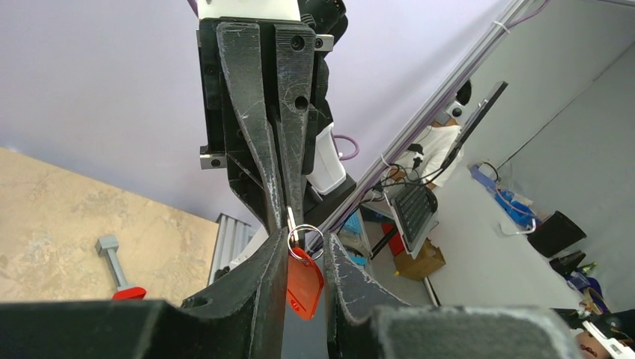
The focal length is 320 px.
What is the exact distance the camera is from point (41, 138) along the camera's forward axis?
0.771 m

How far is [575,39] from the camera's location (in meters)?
2.380

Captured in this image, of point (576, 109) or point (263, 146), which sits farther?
point (576, 109)

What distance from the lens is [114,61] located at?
695 mm

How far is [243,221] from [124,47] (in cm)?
55.6

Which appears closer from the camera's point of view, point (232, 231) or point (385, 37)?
point (385, 37)

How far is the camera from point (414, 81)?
78.1 cm

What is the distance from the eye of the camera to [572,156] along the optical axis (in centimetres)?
252.5

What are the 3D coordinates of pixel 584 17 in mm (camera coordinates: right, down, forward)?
(1888, -1188, 2295)

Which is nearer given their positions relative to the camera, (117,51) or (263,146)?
(263,146)

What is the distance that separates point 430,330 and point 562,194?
3.088 m

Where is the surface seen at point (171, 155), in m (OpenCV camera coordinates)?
(-0.396, -0.071, 0.842)

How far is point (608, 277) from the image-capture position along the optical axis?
2.097 metres

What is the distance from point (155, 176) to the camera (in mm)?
873

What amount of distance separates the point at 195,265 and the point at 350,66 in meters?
0.616

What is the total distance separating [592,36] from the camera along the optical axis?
7.814 feet

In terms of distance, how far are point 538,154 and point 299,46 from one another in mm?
3186

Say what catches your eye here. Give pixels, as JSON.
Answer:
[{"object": "thin key", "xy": [291, 222]}, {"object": "keyring", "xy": [305, 239]}]
